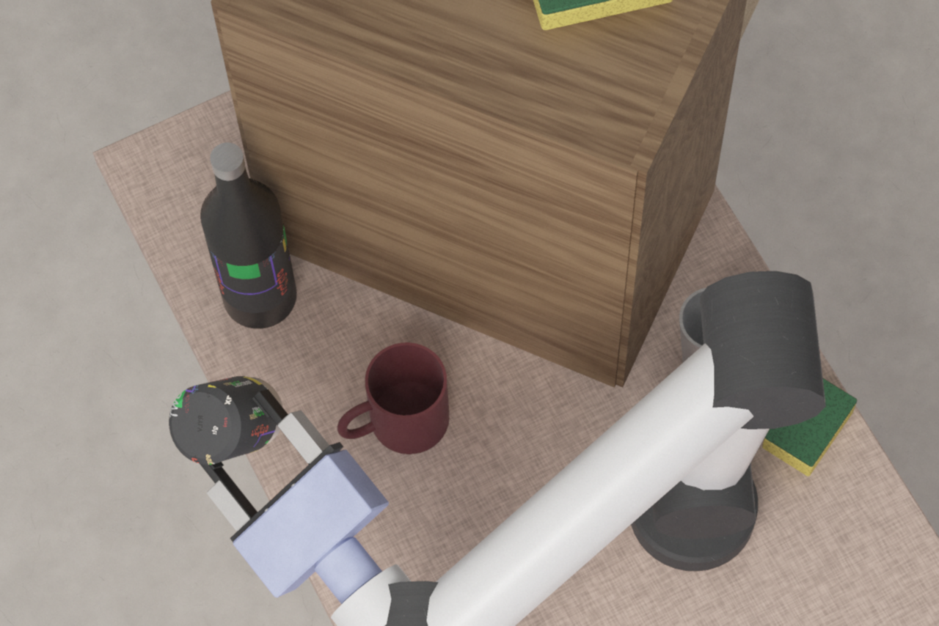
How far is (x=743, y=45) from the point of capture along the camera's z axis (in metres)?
3.415

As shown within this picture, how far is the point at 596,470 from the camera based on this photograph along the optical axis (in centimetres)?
191.8

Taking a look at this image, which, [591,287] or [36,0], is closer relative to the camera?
[591,287]

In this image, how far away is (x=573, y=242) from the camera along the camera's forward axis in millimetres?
2090

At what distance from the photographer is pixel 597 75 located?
6.424 feet

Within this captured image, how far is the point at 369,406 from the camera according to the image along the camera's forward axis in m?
2.252

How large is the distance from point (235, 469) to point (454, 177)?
1.173 metres

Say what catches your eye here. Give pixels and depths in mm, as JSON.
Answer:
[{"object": "mug", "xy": [403, 399], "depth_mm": 2340}, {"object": "jar", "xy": [221, 420], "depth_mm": 1971}]

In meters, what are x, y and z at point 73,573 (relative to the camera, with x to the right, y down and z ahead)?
(-0.523, 0.345, 3.106)

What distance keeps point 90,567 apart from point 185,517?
14.0cm

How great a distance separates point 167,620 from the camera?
3078 millimetres

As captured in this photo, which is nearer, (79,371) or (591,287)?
(591,287)

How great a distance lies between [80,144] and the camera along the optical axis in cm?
336.7

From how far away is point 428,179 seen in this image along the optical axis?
82.91 inches

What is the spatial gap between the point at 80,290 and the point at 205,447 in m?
1.342

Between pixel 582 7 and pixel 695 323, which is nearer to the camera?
pixel 582 7

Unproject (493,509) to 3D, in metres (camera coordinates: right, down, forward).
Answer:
(0.023, 0.192, 2.296)

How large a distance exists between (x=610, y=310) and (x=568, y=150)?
11.15 inches
